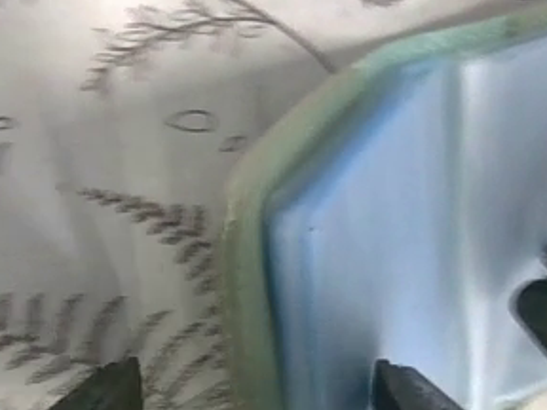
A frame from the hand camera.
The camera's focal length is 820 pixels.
How far back from the lens is the spot at (263,308) in millimetres?
127
Is the spot at (154,259) nearer than 60mm to the camera or not?
No.
Is the spot at (255,380) at less than 200mm from the camera?
Yes.
